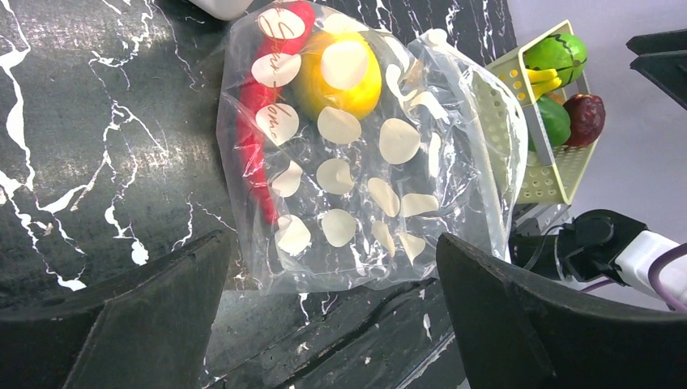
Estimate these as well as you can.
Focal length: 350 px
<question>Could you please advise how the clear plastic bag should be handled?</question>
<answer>Pinch a loose edge of the plastic gently and lift slowly so the contents don't spill out.</answer>
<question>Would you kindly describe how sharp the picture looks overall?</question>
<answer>Fairly clear, slightly soft.</answer>
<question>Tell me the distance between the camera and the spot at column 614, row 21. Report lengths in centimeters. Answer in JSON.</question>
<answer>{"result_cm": 57.3}</answer>
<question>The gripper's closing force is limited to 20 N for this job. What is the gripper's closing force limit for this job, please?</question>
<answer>20 N</answer>
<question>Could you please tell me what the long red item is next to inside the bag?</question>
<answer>The long red item is next to a round yellow-orange fruit.</answer>
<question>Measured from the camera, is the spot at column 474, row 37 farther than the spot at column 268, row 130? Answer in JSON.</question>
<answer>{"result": true}</answer>
